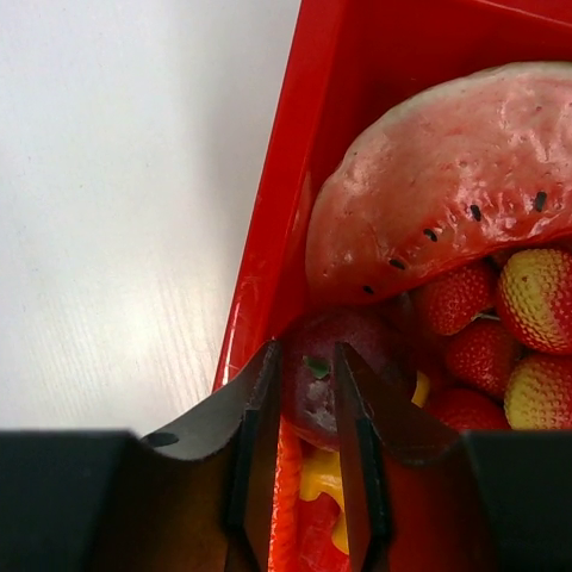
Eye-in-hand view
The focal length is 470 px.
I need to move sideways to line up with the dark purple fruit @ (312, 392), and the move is 0.002 metres to the right.
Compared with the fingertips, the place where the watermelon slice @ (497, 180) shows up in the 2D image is higher.
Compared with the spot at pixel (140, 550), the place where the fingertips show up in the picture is higher.
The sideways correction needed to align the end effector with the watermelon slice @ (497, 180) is 0.067 metres to the right.
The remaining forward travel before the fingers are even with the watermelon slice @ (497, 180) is 0.052 metres.
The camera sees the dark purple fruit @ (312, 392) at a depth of 0.159 metres.
